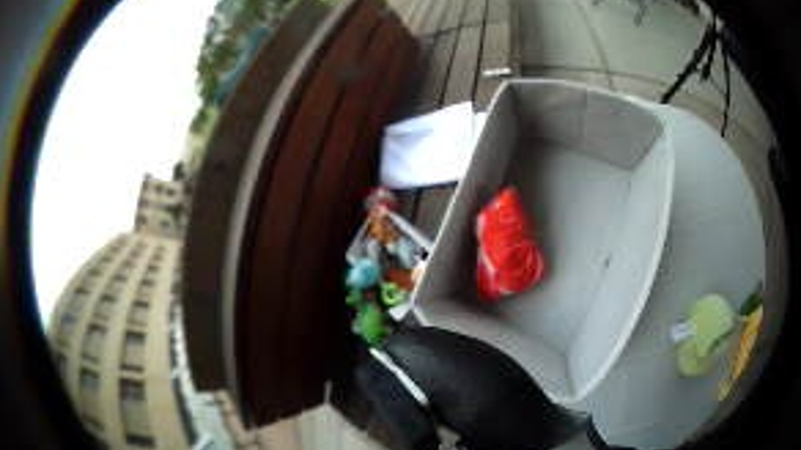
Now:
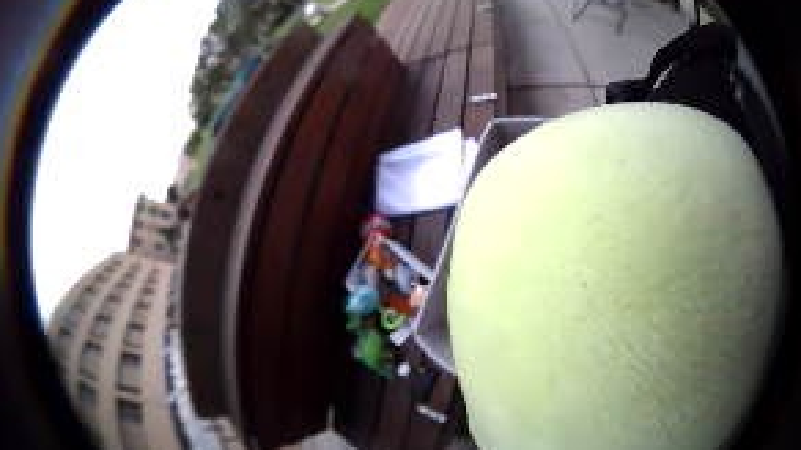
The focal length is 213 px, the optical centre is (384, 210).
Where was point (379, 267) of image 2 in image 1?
[382, 240]
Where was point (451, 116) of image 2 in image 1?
[462, 91]
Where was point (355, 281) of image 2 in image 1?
[356, 253]
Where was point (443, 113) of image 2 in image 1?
[453, 88]
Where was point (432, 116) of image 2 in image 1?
[442, 91]
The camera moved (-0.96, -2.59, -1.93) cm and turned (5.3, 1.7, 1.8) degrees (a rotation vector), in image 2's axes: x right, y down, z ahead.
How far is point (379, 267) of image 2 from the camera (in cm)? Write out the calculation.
In image 1: (382, 240)
Lens distortion: small
With the camera's turn undone = (382, 240) rotated by (-5.3, -1.7, -1.8) degrees = (377, 261)
Parallax in y = 261 - 267 = -6 px, too small to triangulate
Depth by eye ≈ 84.3 cm
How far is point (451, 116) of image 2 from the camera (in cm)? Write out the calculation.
In image 1: (462, 91)
Lens distortion: too large to triangulate
Depth by eye ≈ 95.5 cm
